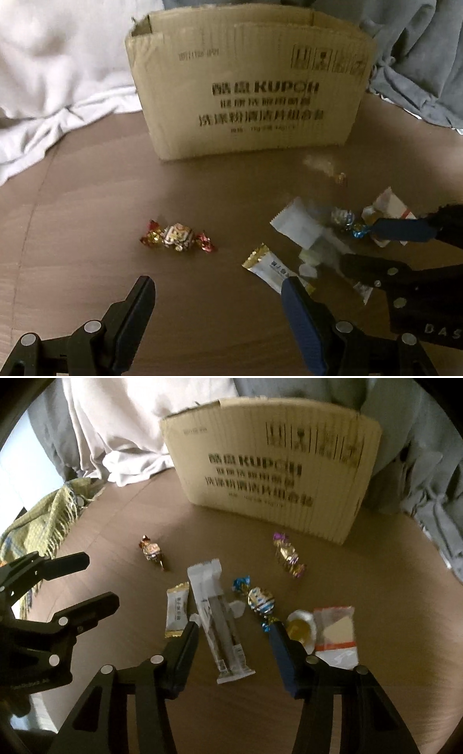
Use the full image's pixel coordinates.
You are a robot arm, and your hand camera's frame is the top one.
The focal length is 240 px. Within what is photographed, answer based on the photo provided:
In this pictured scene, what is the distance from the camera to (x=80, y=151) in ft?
0.967

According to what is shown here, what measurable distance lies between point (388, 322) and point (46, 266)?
1.094ft

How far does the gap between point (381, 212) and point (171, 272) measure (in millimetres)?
212

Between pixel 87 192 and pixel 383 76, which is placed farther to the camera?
pixel 383 76

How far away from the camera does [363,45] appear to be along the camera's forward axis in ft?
0.559

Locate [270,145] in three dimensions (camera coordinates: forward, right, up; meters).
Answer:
(0.268, 0.044, 0.048)

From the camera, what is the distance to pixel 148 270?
0.185 meters

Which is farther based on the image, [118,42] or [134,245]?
[118,42]

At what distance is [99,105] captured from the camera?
1.144ft

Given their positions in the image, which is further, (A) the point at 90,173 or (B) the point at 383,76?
(B) the point at 383,76

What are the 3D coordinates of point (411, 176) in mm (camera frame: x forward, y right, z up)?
(258, 245, 24)

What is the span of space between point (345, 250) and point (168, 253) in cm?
15.0

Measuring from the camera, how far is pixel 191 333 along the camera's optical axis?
0.498ft

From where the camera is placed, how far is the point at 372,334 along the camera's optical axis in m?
0.144

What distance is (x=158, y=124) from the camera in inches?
8.72

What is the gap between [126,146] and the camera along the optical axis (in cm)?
29.2

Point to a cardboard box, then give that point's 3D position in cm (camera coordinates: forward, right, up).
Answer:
(248, 83), at (20.1, 1.6, 9.4)

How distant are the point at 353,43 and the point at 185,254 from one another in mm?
246
